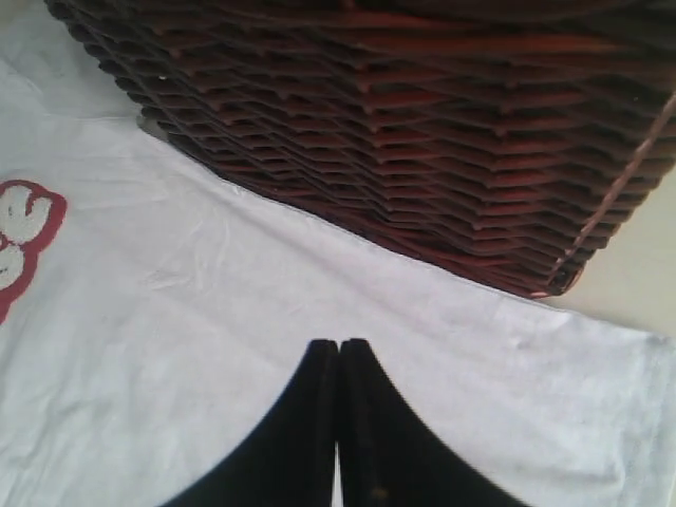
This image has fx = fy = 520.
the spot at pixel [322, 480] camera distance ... 6.6 centimeters
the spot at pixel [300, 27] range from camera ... 15.9 centimeters
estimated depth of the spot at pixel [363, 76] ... 16.2 centimeters
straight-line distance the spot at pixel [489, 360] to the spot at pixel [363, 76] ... 19.3 centimeters
